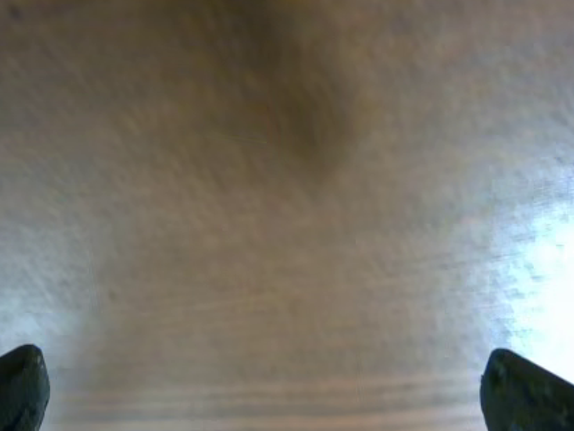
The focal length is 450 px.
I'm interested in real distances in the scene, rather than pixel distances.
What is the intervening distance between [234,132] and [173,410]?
4.88 inches

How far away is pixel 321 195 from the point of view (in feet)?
0.46

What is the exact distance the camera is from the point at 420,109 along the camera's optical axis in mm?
125

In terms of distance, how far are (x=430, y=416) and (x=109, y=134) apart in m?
0.15

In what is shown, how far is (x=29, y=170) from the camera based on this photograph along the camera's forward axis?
0.15 meters

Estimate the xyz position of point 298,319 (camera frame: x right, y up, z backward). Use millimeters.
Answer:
(4, -36, -160)

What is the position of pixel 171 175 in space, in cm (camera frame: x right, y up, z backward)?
(-3.7, 1.3, -14.1)

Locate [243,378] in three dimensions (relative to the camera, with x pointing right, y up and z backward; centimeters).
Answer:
(-1.7, -6.3, -17.5)

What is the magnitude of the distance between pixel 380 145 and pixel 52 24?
0.10 m

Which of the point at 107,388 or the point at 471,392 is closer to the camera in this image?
the point at 471,392

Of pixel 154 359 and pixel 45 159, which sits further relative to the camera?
pixel 154 359

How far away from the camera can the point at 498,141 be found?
4.98 inches

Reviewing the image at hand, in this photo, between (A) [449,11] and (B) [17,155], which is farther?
(B) [17,155]

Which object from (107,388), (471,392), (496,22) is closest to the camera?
(496,22)

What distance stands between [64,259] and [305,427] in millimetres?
114

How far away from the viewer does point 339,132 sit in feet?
0.43

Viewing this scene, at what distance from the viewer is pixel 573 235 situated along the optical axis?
0.446 ft

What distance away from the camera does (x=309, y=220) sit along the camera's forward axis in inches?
5.63

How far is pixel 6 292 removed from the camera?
0.559 feet

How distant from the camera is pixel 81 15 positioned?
0.12 metres

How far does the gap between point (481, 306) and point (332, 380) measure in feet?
0.20

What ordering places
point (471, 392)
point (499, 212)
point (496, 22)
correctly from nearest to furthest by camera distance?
point (496, 22) < point (499, 212) < point (471, 392)
